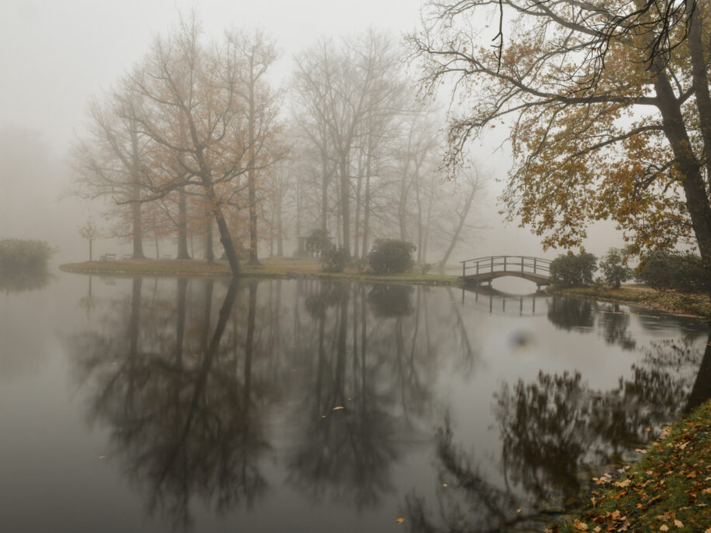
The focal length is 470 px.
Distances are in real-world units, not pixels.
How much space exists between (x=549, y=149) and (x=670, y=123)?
340 cm

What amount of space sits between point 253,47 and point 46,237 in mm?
46334

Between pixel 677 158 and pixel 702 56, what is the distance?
9.67 ft

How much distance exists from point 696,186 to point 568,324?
5.10 metres

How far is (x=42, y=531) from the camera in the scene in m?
3.56

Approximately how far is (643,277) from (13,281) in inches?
1214

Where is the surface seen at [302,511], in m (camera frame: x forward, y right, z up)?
(3.93, -0.44, -2.02)

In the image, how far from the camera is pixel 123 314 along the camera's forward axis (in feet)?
43.3

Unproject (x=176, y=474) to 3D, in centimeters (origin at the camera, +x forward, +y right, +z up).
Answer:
(445, -165, -192)

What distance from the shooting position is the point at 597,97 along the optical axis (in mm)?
13342

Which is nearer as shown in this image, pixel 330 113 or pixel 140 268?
pixel 140 268

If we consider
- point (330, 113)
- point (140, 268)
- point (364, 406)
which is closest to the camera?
point (364, 406)

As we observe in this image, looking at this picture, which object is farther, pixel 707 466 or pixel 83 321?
pixel 83 321

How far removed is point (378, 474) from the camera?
458 centimetres

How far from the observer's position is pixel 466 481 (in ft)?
14.7

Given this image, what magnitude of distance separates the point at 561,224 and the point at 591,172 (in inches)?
64.4

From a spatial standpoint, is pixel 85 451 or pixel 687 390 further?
pixel 687 390

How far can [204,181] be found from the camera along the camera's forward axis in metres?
26.2

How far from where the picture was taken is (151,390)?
680 cm

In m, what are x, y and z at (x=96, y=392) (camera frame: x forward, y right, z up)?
(6.73, -3.60, -1.76)

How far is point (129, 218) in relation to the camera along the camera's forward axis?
1366 inches

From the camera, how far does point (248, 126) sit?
1217 inches

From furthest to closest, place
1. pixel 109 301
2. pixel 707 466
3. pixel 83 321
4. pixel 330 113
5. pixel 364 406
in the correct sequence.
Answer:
pixel 330 113 → pixel 109 301 → pixel 83 321 → pixel 364 406 → pixel 707 466
